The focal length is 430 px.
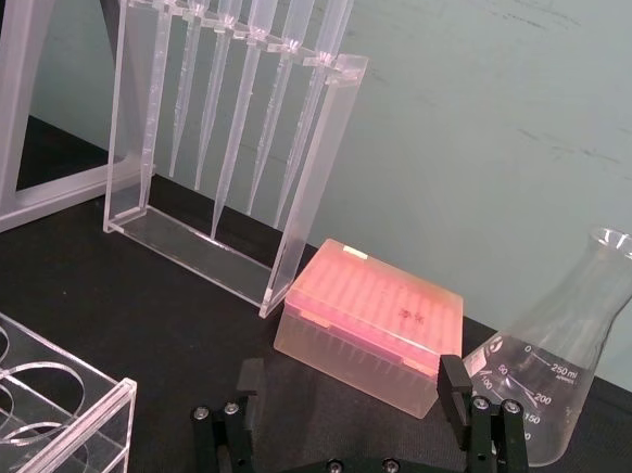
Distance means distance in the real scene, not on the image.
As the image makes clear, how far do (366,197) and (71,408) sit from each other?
53.0cm

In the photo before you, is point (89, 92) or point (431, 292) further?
point (89, 92)

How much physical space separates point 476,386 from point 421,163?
0.422 m

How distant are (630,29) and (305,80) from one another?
16.28 inches

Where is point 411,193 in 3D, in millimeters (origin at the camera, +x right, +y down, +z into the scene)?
(146, -66, 657)

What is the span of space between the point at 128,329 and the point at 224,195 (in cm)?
11.3

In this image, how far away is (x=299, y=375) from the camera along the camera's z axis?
0.280 metres

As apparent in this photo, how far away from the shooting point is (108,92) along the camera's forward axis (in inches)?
30.50

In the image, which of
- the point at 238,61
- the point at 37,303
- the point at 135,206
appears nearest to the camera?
the point at 37,303

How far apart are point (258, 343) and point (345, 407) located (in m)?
0.072

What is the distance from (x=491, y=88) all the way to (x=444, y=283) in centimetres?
30.7

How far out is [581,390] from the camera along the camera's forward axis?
24.7cm

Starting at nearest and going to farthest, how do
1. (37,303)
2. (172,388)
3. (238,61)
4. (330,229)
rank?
(172,388) → (37,303) → (238,61) → (330,229)

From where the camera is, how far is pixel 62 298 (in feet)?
0.910

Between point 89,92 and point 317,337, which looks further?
point 89,92

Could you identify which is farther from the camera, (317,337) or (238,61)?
(238,61)

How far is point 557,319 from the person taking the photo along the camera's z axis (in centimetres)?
24.5

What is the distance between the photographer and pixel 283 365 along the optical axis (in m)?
0.285

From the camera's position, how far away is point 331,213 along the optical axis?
2.366ft

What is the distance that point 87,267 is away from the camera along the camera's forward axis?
30.9cm

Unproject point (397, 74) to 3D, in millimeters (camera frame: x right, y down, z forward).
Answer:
(116, -229, 599)

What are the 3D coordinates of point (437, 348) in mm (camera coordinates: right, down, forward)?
(74, 69, 260)

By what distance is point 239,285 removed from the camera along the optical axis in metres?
0.338
